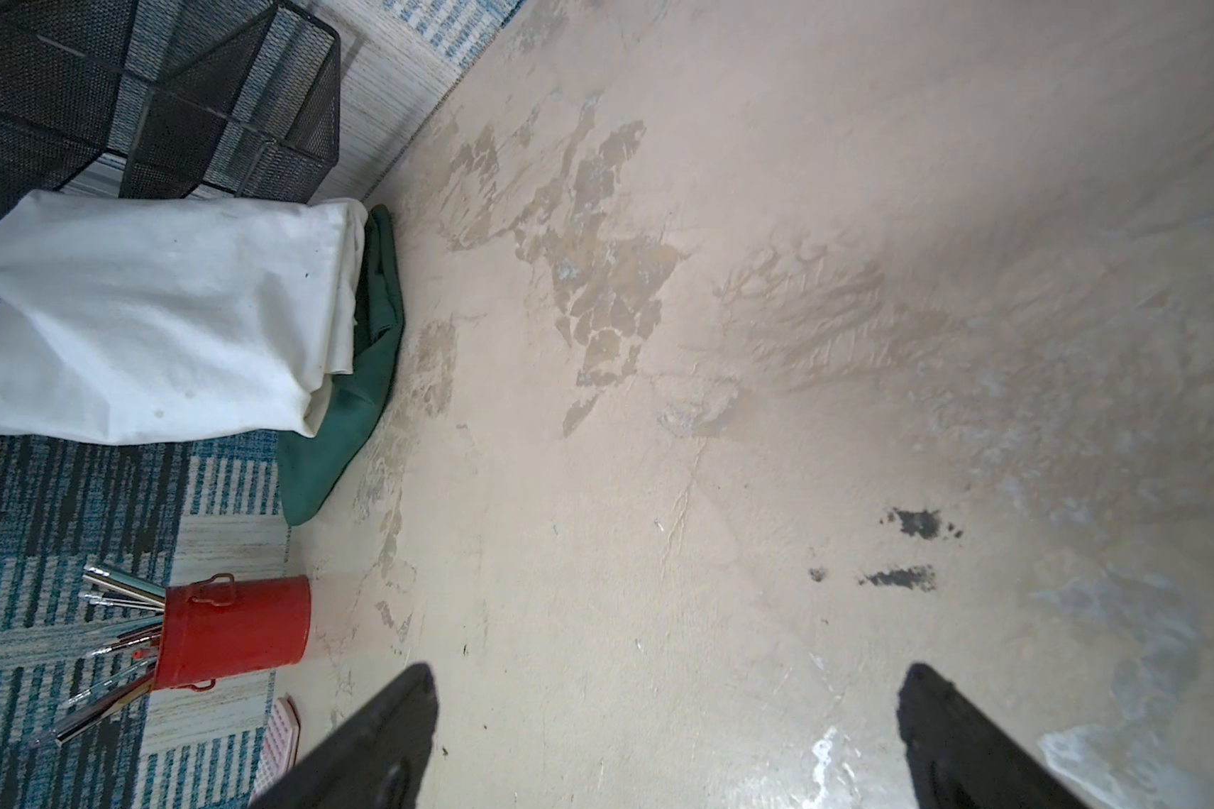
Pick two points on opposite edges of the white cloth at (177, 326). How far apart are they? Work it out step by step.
True size ≈ 19.6 cm
Edges: (175, 440), (181, 200)
Size in pixels = sqrt((181 - 175)^2 + (440 - 200)^2) = 240 px
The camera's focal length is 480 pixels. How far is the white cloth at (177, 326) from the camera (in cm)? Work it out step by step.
Distance = focal length * true size / size in pixels = 480 * 19.6 / 240 = 39.2 cm
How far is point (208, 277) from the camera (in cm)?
41.2
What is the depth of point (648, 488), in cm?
23.3
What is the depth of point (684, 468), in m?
0.220
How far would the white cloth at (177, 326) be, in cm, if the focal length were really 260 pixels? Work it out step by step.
Distance = focal length * true size / size in pixels = 260 * 19.6 / 240 = 21.2 cm
